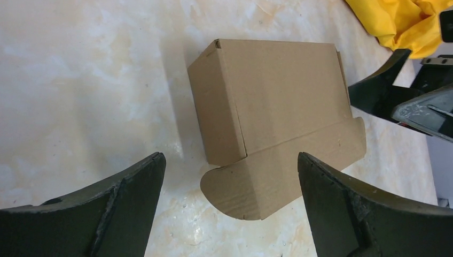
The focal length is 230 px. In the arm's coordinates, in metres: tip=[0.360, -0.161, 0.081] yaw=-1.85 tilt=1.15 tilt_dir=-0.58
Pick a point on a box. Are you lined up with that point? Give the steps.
Box: pixel (269, 89)
Going straight down, the gripper lands at: (188, 162)
Gap right in the image ≈ 0.049 m
Gap up in the image ≈ 0.061 m
Image right, in the arm's axes = (cos(yaw), sin(yaw)) = (cos(-1.85), sin(-1.85)) = (-0.276, -0.961)
Image up, in the arm's axes = (-sin(yaw), cos(yaw)) = (0.961, -0.276)
Move = gap right × image right + gap up × image up = 0.049 × (-0.276, -0.961) + 0.061 × (0.961, -0.276) = (0.045, -0.064) m
New position = tip + move = (0.360, -0.161) + (0.045, -0.064) = (0.405, -0.225) m
Distance to move = √(0.045² + (-0.064)²) = 0.078 m
Lined up (within 0.02 m)? 0.078 ≥ 0.02, so no
